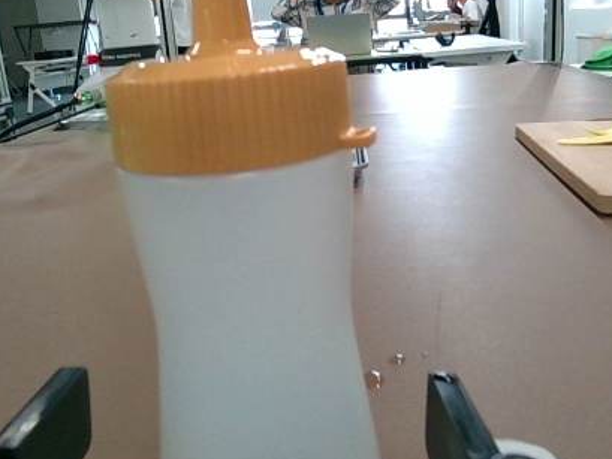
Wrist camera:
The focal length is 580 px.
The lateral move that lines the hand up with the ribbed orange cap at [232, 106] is 0.2 centimetres to the left.
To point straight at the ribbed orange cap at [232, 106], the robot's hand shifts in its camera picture up.
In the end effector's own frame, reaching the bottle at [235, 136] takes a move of 0.2 centimetres to the left, 7.3 centimetres up and 5.1 centimetres back.
